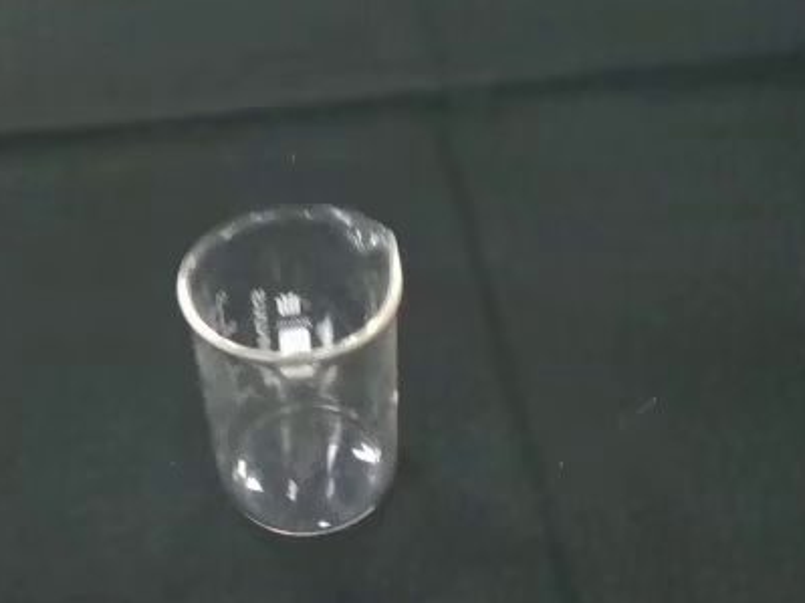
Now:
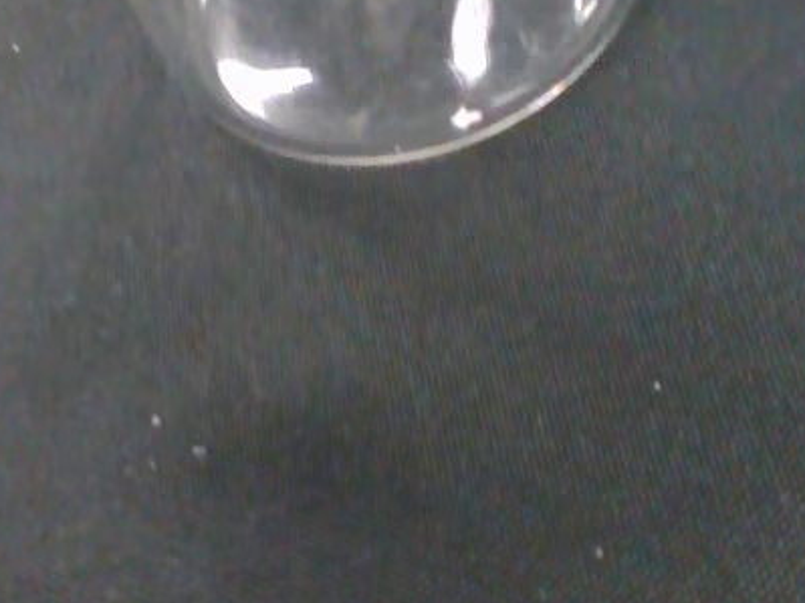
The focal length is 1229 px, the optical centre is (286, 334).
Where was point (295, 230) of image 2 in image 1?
[265, 544]
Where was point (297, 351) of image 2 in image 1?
[263, 587]
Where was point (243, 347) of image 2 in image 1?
[243, 583]
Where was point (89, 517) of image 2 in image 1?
out of view
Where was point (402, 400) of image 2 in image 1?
out of view
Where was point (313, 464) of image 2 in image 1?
out of view
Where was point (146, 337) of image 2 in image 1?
[207, 576]
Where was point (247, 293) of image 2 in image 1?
[246, 564]
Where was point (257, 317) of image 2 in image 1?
[249, 573]
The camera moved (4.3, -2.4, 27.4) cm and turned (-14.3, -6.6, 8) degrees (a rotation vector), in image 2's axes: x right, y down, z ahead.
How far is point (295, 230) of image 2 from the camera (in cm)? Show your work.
Match in image 1: (265, 544)
Lens distortion: small
Corrected for the turn = (265, 544) rotated by (14.3, 6.6, -8) degrees = (415, 227)
Shift in x = 415 − 295 = 120 px
Pixels from centre = 415 − 286 = 129 px
Depth = (focal length × move right − pixels from centre × move ahead) / shift = (1229 × 4.3 − 129 × 27.4) / 120 = (5284.7 − 3534.6) / 120 = 1750.1 / 120 = 14.6 cm
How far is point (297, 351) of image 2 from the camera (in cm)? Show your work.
Match in image 1: (263, 587)
Lens distortion: small
Corrected for the turn = (263, 587) rotated by (14.3, 6.6, -8) degrees = (418, 269)
Shift in x = 418 − 297 = 121 px
Pixels from centre = 418 − 286 = 132 px
Depth = (focal length × move right − pixels from centre × move ahead) / shift = (1229 × 4.3 − 132 × 27.4) / 121 = (5284.7 − 3616.8) / 121 = 1667.9 / 121 = 13.8 cm
